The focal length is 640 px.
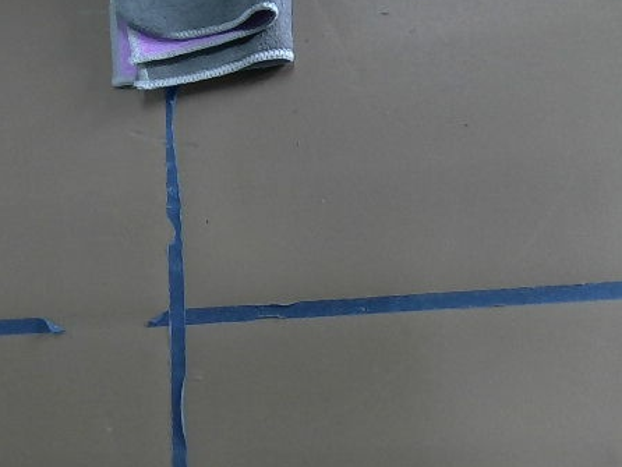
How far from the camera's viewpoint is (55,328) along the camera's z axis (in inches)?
16.18

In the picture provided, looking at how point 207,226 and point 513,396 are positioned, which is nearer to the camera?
point 513,396

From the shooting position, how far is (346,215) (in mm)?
388

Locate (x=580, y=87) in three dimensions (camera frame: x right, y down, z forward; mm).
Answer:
(158, -86, 371)

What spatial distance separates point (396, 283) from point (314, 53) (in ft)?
0.497

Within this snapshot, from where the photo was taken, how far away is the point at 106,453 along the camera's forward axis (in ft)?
1.307

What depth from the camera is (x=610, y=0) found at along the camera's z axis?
372 mm

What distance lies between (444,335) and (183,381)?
0.158 metres

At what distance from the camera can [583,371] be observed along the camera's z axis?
0.358m

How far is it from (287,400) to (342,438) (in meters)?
0.038

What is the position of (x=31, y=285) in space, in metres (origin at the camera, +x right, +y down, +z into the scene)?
(-0.178, 0.033, 0.417)

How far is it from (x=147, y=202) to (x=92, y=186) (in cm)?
3.9

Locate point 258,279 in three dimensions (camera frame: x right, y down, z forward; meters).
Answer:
(-0.032, 0.028, 0.393)

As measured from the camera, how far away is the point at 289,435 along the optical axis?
382 mm

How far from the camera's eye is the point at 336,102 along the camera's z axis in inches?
15.52

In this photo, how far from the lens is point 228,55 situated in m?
0.395

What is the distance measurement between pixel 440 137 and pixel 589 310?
0.129m

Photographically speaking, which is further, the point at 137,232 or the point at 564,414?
the point at 137,232

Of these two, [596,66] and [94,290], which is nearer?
[596,66]

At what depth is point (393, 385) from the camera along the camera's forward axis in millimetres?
374

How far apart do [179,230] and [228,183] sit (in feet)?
0.139
